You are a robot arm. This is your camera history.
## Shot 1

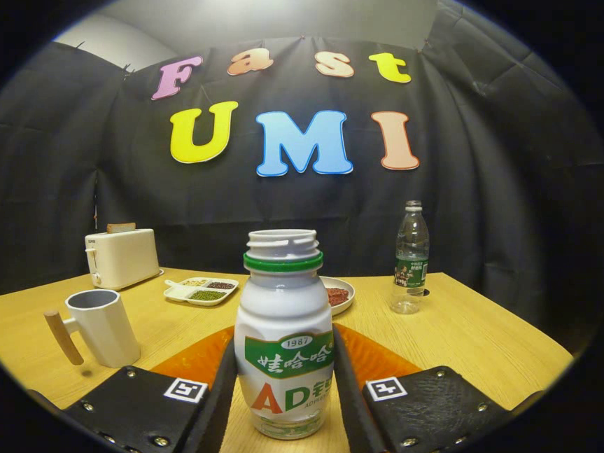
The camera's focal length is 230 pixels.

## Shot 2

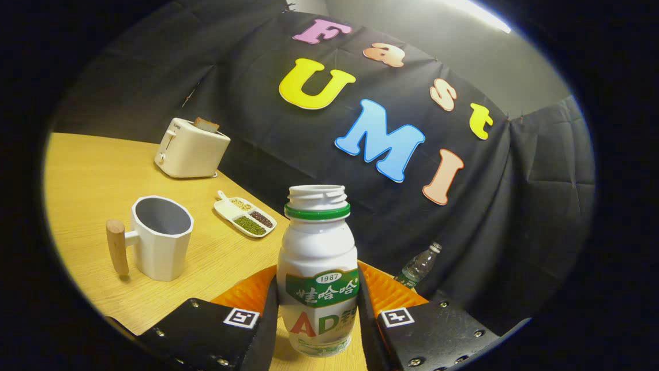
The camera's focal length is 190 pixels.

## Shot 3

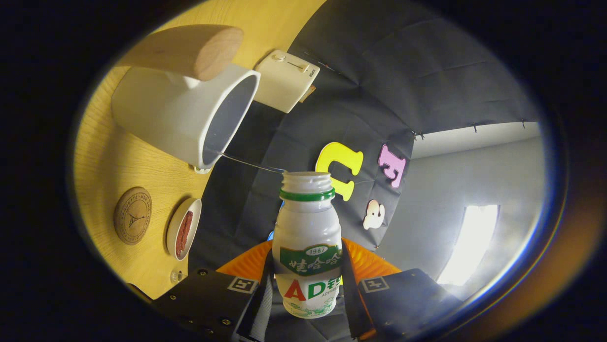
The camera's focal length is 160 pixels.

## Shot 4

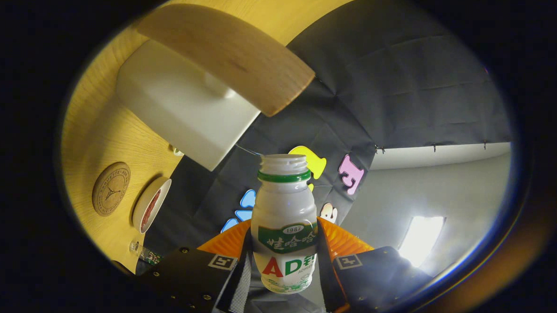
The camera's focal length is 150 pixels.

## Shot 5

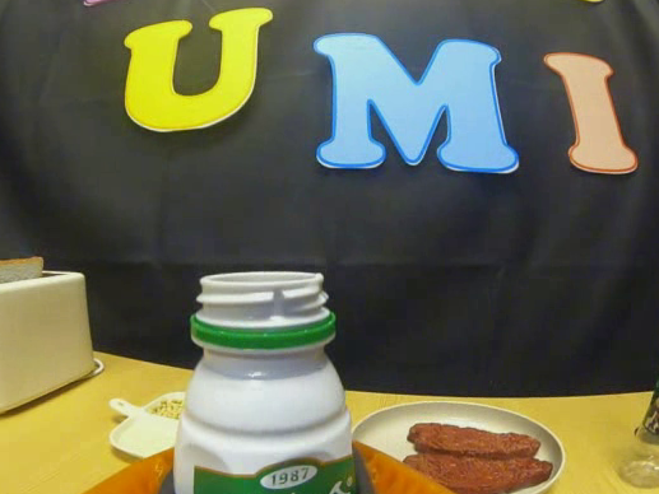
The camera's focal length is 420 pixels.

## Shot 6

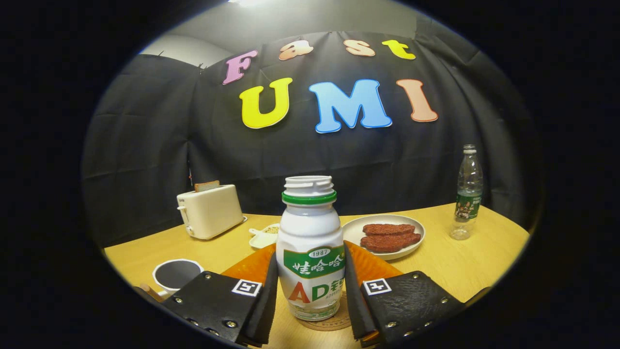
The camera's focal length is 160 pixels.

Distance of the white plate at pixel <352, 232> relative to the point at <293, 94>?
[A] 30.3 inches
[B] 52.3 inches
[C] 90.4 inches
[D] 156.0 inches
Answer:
[A]
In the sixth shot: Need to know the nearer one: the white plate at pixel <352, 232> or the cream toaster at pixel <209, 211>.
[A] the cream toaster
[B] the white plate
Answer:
[B]
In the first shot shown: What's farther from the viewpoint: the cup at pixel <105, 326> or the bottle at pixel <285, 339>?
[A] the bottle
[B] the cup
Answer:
[B]
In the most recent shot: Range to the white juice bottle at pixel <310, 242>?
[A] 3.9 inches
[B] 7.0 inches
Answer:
[A]
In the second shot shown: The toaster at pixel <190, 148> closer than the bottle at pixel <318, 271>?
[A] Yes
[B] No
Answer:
[B]
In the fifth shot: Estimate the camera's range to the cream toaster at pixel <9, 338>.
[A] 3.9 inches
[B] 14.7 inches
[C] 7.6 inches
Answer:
[B]
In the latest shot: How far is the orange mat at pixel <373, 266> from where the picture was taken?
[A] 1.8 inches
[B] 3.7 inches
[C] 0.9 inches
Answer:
[B]
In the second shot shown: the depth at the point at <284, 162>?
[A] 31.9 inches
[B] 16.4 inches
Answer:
[A]
